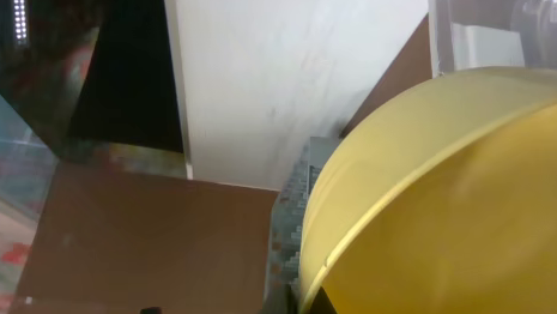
Q: Looking at this photo, what's the depth of the surface at column 423, row 31 (cm)?
A: 56.3
Q: What's the distance to the surface at column 282, row 176 from the camera position (cm)?
A: 122.6
Q: Which is at a greater distance from the camera, the surface at column 179, row 210 or the surface at column 91, row 83?
A: surface at column 179, row 210
